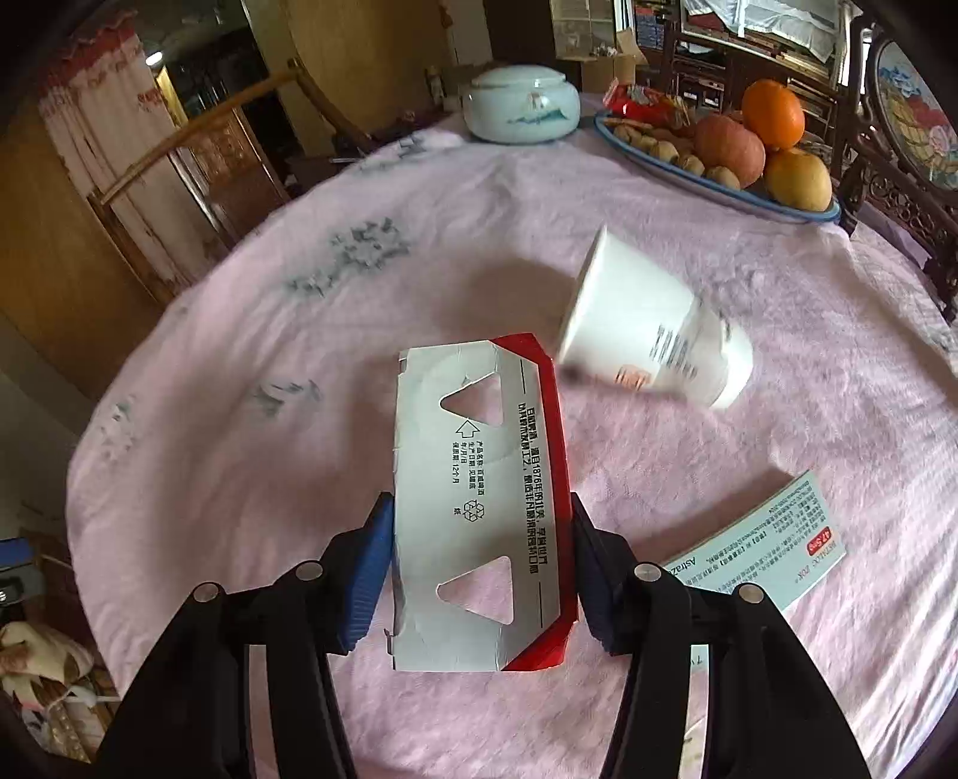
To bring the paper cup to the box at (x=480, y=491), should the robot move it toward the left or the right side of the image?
Left
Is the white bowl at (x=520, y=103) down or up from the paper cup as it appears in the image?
Up
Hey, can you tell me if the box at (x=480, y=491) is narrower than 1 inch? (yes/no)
No
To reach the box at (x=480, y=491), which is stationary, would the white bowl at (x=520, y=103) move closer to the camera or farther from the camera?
Closer
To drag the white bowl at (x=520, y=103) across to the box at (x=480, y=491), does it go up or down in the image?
Down
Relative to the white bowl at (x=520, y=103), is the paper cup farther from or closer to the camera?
Closer
